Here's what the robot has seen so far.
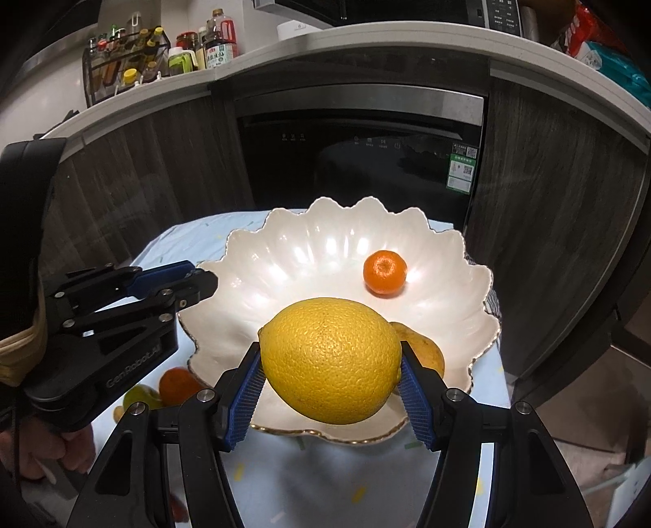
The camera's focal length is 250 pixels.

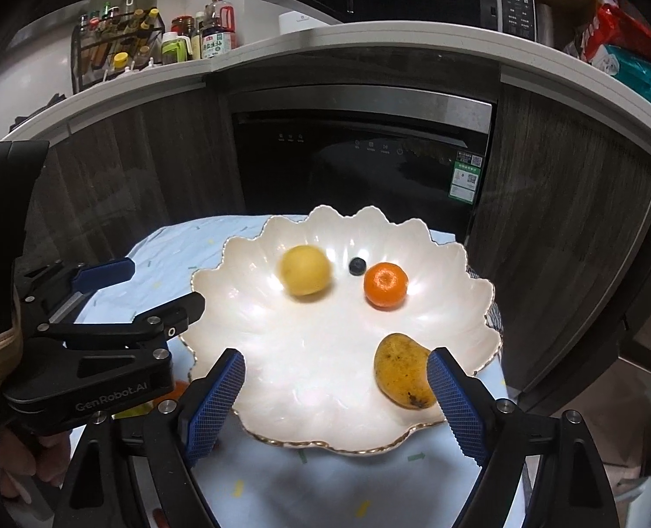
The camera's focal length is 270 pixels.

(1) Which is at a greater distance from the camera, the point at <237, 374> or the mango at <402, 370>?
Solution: the mango at <402, 370>
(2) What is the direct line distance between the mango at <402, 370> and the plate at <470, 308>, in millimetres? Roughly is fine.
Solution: 96 mm
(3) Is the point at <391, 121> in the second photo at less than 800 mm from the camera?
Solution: yes
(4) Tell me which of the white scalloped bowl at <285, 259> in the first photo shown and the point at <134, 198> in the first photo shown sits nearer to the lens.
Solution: the white scalloped bowl at <285, 259> in the first photo shown
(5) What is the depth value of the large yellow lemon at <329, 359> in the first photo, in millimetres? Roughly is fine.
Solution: 81 mm
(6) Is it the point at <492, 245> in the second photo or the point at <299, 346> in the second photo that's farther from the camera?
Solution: the point at <492, 245> in the second photo
